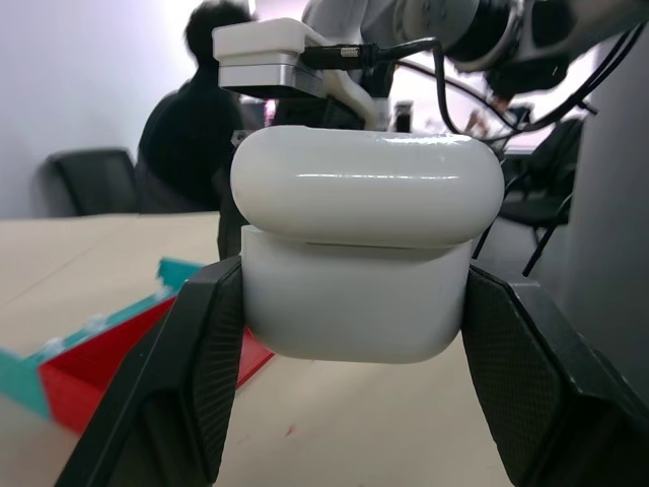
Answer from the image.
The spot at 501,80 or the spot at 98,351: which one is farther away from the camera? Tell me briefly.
I think the spot at 501,80.
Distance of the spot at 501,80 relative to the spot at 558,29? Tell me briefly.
Best guess: 51 mm.
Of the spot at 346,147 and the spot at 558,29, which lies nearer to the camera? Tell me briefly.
The spot at 346,147, by the look of it.
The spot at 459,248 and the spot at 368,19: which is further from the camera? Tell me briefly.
The spot at 368,19, by depth.
